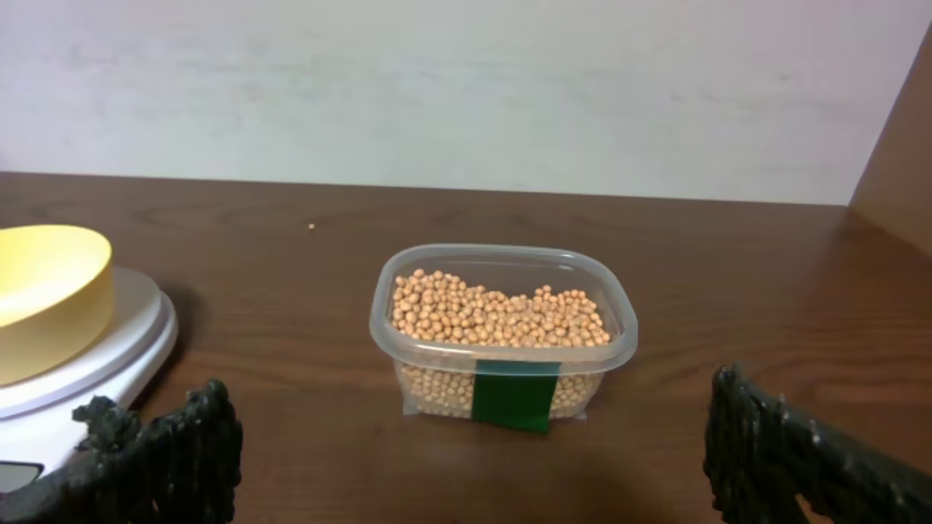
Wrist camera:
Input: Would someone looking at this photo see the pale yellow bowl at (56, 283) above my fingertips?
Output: yes
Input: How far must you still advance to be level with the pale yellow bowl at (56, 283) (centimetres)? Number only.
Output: 20.9
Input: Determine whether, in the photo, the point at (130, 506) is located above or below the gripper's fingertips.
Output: below
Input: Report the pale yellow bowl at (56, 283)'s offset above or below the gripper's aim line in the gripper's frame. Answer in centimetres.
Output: down: 7.6
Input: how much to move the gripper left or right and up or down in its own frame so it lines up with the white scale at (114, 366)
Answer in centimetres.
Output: left: 20.8, then down: 10.3
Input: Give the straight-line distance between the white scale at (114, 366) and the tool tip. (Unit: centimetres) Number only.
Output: 27.9
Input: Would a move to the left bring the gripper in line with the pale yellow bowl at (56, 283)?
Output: yes
